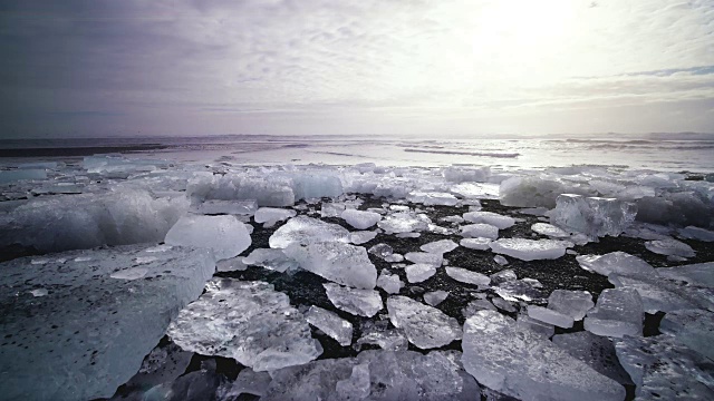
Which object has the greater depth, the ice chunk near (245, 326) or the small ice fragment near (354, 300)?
Farther: the small ice fragment
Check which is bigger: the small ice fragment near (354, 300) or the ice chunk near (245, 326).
Larger one: the ice chunk.
